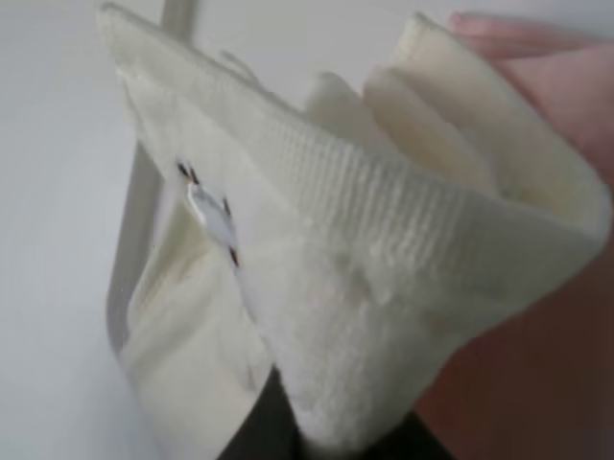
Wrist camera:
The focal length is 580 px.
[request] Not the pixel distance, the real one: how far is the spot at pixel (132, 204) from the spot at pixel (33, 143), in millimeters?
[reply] 117 mm
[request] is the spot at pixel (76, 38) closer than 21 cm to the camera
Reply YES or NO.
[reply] NO
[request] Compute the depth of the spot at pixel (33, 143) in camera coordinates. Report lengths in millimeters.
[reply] 403 mm
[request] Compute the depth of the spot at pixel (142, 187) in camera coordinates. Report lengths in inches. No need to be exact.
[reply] 13 in
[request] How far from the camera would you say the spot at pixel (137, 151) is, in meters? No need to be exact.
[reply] 0.33 m
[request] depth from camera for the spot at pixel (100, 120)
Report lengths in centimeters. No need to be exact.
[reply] 36 cm
